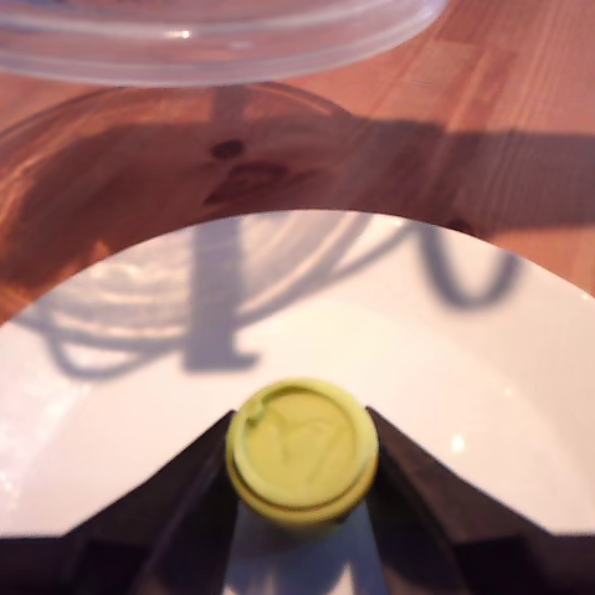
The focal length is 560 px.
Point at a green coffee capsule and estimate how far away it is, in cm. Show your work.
Pixel: (303, 452)
Edges: (225, 453), (378, 453)
Apparent size = 378 − 225 = 153 px
Real size ≈ 3.0 cm
Distance from the camera = focal length × real size / apparent size = 560 × 3.0 / 153 = 11.0 cm
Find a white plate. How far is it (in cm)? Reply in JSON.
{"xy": [532, 372], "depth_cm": 15.4}
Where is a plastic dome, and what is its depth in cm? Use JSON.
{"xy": [159, 41], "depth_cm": 12.0}
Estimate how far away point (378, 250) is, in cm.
18.2
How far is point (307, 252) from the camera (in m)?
0.186
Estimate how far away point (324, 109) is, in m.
0.274
